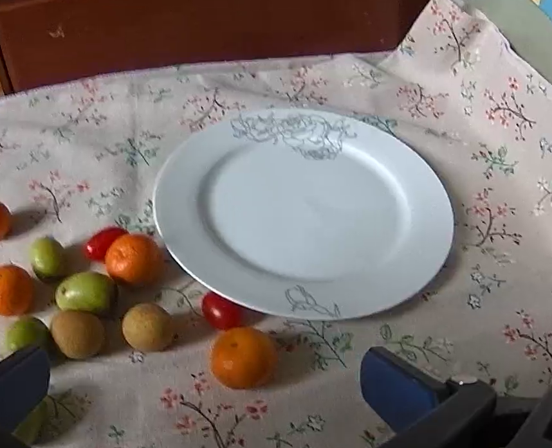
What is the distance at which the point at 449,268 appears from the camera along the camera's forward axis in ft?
0.983

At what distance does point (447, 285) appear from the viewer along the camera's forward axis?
290 millimetres

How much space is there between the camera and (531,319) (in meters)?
0.275

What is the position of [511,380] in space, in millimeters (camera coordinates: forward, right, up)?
(246, 141, -89)

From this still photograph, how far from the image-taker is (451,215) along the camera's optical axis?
320 millimetres

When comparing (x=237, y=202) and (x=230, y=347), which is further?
(x=237, y=202)

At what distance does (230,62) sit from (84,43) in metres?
0.144

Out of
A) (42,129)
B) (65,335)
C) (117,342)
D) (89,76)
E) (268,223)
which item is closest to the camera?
(65,335)

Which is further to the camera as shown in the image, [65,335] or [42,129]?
[42,129]

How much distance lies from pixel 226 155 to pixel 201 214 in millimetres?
66

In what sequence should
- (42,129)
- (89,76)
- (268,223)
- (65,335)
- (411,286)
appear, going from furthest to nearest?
(89,76), (42,129), (268,223), (411,286), (65,335)

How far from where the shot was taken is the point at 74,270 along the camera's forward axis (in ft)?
0.941

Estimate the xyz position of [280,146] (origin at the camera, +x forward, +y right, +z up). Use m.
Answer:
(0.379, 0.004, 0.061)

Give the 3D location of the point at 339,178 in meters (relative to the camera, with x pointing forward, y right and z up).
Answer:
(0.357, 0.048, 0.034)

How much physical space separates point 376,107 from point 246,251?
21.4 centimetres

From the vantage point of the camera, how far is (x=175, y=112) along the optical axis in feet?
1.341

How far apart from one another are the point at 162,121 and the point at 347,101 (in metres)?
0.171

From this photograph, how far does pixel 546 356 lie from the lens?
0.257 m

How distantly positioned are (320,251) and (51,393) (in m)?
0.183

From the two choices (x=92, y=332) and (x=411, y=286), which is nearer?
(x=92, y=332)

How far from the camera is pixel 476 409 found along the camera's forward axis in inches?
3.08

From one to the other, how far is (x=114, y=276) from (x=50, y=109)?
236 millimetres

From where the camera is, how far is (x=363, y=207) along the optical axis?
0.336m
